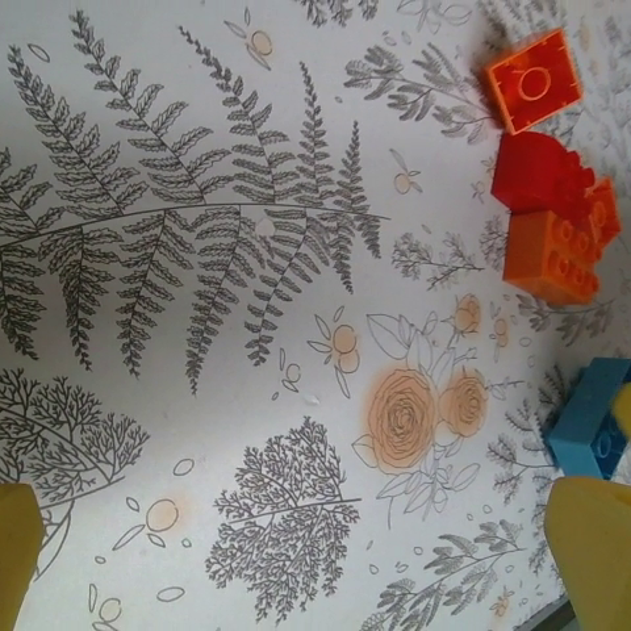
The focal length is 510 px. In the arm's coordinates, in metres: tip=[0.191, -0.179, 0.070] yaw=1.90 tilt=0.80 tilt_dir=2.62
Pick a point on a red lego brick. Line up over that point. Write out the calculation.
Red lego brick: at (534, 82)
Where the gripper would land: (164, 451)
Gap right in the image ≈ 0.160 m
Gap up in the image ≈ 0.140 m
Image right, in the arm's axes = (cos(yaw), sin(yaw)) = (cos(1.90), sin(1.90)) = (-0.323, 0.946)
Image up, in the arm's axes = (-sin(yaw), cos(yaw)) = (-0.946, -0.323)
Move = gap right * image right + gap up * image up = 0.160 * (-0.323, 0.946) + 0.140 * (-0.946, -0.323) = (-0.184, 0.106) m
Goal = tip + move = (0.191, -0.179) + (-0.184, 0.106) = (0.007, -0.073) m
Distance to move = sqrt((-0.184)^2 + 0.106^2) = 0.212 m
Lined up already (within 0.02 m)? 0.212 >= 0.02, so no
